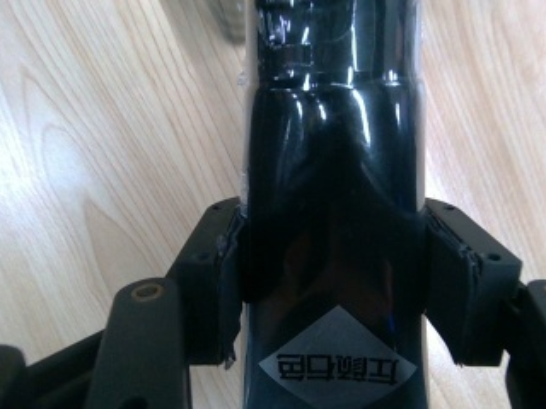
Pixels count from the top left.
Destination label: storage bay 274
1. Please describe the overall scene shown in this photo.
A glossy, dark object wrapped in clear plastic lies on a light surface with a wood-grain pattern. Black gripper jaws are positioned on either side of it. A grey diamond-shaped label with dark, upside-down characters is visible on its lower part.
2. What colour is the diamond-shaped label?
The diamond-shaped label is silver-grey.
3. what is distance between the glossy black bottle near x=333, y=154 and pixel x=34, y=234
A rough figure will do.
Approximately 7 inches
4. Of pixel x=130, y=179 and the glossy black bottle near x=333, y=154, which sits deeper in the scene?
Pixel x=130, y=179
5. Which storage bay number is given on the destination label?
The destination label gives storage bay 274.
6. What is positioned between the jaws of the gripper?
A glossy black bottle-like object
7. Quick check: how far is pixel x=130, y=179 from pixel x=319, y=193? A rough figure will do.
Approximately 5 inches
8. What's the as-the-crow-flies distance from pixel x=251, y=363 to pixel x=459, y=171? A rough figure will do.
Approximately 6 inches
